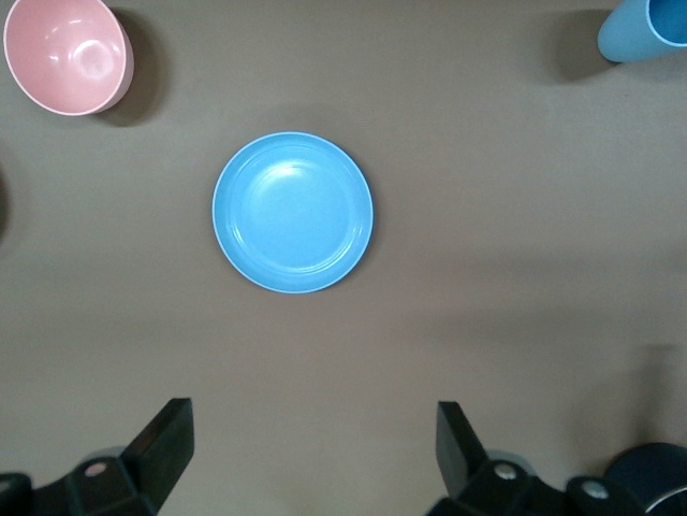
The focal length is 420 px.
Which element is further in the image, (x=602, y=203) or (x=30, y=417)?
(x=30, y=417)

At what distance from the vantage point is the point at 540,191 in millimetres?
514

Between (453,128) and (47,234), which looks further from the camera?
(47,234)

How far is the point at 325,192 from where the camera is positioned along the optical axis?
52.1 cm

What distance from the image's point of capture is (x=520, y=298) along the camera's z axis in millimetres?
542

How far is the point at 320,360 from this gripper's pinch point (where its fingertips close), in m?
0.413

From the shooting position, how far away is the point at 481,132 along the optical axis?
503mm

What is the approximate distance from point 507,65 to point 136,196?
1.596ft

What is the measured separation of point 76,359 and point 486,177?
2.002 ft

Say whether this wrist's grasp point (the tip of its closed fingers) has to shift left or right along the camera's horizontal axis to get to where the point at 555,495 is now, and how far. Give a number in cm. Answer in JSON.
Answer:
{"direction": "right", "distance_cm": 6.3}

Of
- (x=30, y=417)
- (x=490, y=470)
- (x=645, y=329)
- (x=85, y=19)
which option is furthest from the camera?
(x=30, y=417)

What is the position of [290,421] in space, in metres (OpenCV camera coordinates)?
(-0.079, 0.230, 0.589)

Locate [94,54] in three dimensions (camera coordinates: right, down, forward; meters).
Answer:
(-0.299, -0.244, 0.490)

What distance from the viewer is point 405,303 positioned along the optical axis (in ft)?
1.801

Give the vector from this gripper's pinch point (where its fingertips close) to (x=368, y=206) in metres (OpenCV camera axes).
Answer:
(0.038, -0.124, 0.347)

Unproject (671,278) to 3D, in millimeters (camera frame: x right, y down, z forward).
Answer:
(419, 25, 529)

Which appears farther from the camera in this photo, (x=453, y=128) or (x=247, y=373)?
(x=247, y=373)

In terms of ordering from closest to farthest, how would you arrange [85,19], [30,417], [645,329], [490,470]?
[490,470], [85,19], [645,329], [30,417]

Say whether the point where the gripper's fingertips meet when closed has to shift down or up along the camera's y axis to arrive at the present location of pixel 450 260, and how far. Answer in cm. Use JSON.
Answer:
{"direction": "up", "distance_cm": 5.8}

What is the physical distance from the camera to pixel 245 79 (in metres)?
0.502

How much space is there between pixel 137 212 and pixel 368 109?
1.064 ft

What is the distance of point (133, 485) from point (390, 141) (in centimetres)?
46.4

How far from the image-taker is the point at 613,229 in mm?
520

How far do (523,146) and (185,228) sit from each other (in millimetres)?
439

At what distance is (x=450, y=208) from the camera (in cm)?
52.3

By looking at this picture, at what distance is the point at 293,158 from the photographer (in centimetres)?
51.3

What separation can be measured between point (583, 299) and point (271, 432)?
465 millimetres
